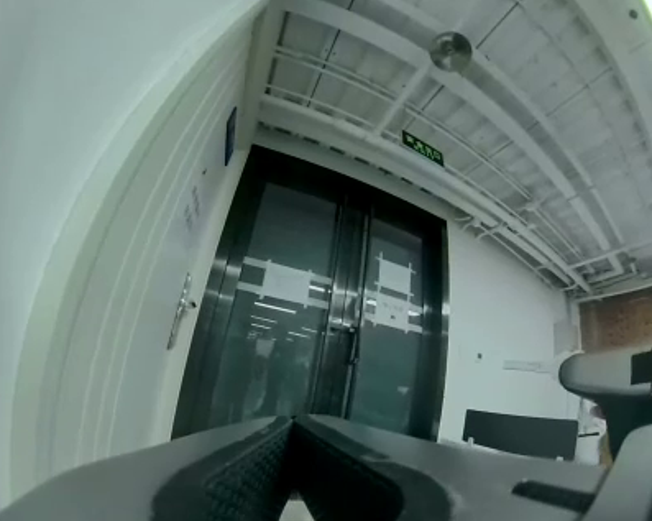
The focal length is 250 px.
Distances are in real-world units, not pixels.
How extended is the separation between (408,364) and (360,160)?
1.717 m

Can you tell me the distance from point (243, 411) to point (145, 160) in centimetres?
139.4

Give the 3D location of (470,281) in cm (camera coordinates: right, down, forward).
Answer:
(134.6, 16.9, 218.4)

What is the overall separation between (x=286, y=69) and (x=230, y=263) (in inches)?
52.07

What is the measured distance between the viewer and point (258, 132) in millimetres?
1832

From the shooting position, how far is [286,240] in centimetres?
172.9

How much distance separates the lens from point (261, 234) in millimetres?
1674

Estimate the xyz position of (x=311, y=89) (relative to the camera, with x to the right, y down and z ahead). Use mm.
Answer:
(-70, -1159, 1543)

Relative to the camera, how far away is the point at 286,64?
1.397 m

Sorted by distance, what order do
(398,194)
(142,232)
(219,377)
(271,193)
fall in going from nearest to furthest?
1. (142,232)
2. (219,377)
3. (271,193)
4. (398,194)

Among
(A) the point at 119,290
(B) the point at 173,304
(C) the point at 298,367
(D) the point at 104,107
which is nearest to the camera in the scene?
(D) the point at 104,107

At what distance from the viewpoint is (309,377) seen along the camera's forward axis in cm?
145.7

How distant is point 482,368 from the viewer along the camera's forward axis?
192.5cm

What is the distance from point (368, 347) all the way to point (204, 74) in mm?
1709

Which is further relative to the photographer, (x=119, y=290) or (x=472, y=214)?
(x=472, y=214)

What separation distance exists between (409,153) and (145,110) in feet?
5.759

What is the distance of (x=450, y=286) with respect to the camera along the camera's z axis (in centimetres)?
205.2

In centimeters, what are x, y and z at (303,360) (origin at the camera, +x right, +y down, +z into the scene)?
(-13.7, 63.4, 147.8)

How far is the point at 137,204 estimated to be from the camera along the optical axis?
15.25 inches

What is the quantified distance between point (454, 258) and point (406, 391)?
1.238 metres

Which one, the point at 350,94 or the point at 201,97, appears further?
the point at 350,94

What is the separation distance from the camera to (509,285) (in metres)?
2.466

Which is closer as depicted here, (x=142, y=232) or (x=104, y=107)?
(x=104, y=107)
